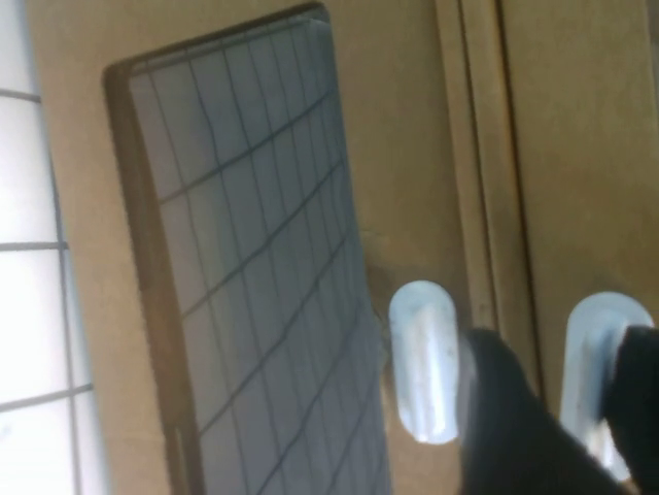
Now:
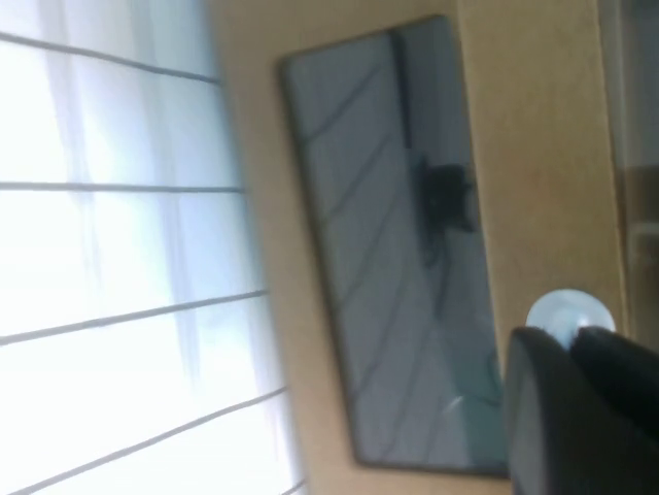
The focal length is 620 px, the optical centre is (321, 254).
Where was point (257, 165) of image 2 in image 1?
[80, 211]
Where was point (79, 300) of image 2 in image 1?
out of view
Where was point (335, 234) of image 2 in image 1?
[181, 310]
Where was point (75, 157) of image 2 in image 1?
out of view
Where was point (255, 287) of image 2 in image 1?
[86, 377]
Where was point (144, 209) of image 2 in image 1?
out of view
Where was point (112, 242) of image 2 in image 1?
out of view
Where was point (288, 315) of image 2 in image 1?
[127, 418]
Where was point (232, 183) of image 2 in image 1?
[47, 236]
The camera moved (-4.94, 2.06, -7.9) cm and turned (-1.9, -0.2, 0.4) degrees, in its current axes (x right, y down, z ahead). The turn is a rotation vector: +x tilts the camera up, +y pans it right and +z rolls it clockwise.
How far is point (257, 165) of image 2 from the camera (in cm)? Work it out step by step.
Match in image 1: (80, 211)
Lens distortion: small
With the camera's turn undone = (80, 211) rotated by (1.9, 0.2, -0.4) degrees = (81, 192)
Disparity in x = 81 − 257 = -176 px
Pixels from centre = 81 − 321 = -240 px
Depth = (focal length × move right − pixels from centre × move ahead) ÷ disparity = (620 × (-4.94) − (-240) × (-7.9)) ÷ (-176) = (-3062.8 − 1896) ÷ (-176) = -4958.8 ÷ (-176) = 28.2 cm
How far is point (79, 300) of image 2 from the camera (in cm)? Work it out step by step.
Match in image 1: out of view, so can't triangulate
Depth ≈ 22.2 cm
